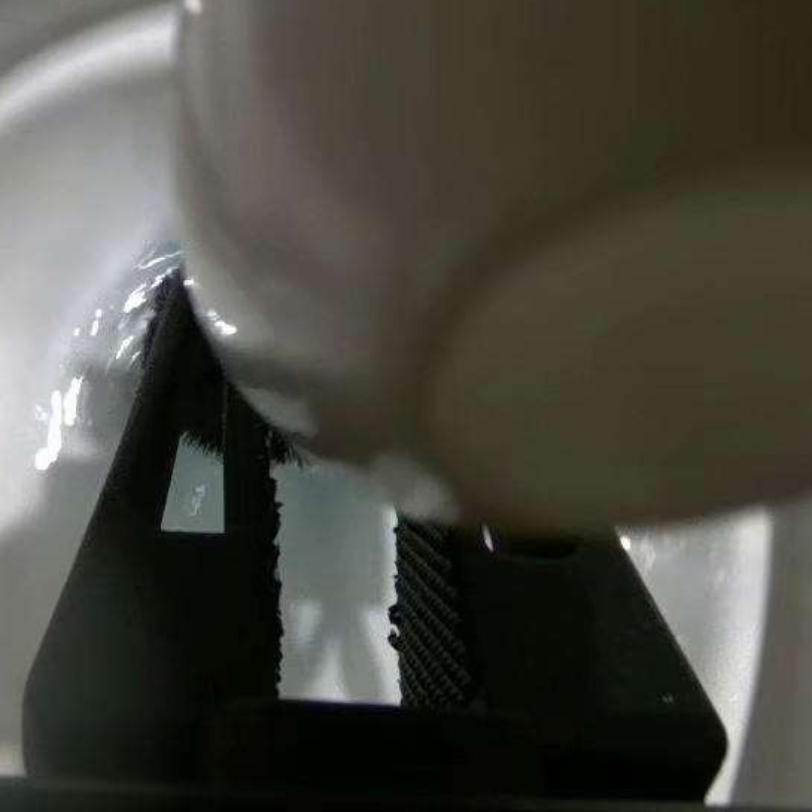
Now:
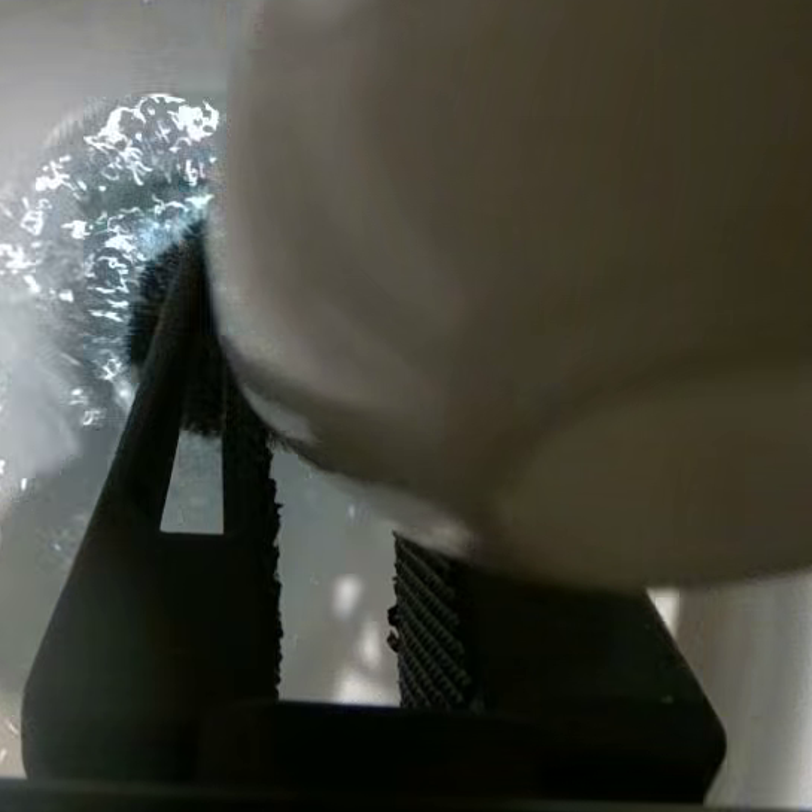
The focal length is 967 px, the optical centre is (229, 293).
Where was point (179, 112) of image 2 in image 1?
hidden
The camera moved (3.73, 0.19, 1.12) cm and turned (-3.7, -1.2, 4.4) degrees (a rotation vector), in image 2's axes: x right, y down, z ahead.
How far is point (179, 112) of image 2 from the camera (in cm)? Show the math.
In image 1: hidden, so can't triangulate
Depth ≈ 33.1 cm
